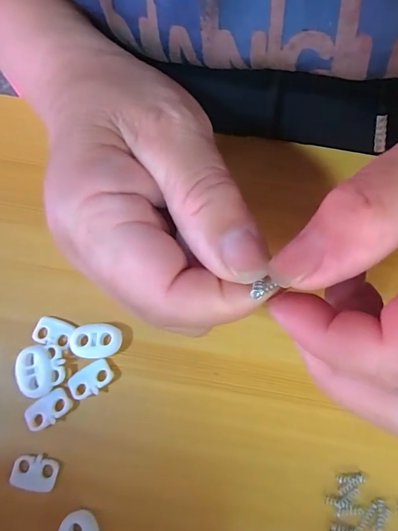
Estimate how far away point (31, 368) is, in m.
0.166
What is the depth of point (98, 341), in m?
0.169
